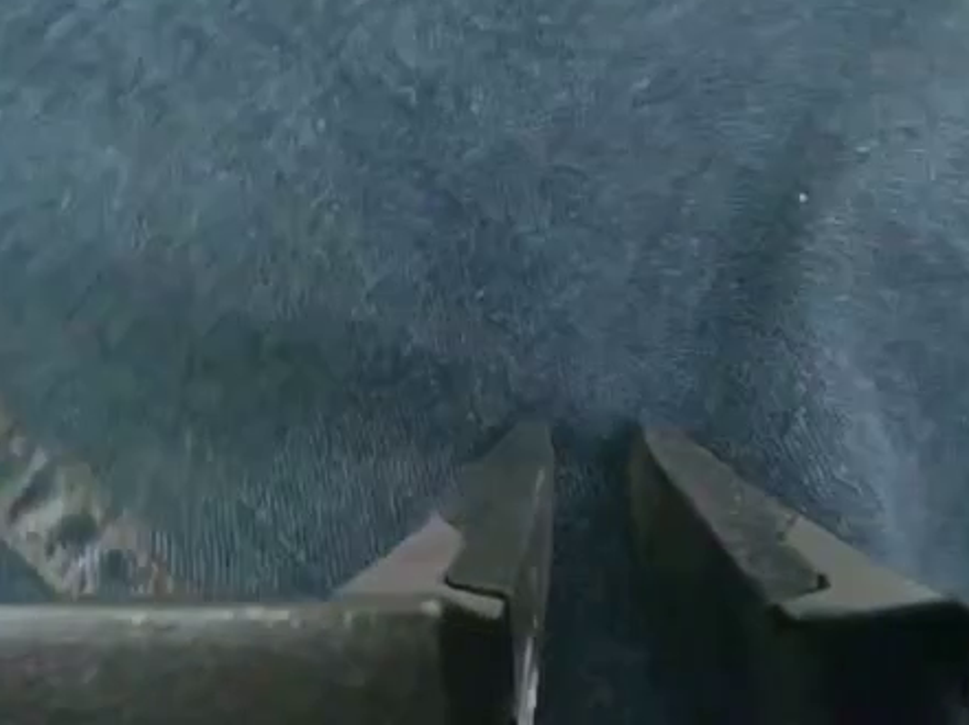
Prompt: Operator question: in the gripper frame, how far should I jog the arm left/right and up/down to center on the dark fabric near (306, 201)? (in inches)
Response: 1.7 to the left / 1.4 up

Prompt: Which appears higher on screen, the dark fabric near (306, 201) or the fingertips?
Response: the dark fabric near (306, 201)

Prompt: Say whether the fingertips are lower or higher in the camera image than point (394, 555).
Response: higher

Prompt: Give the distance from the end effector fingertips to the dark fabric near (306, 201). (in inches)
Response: 2.3

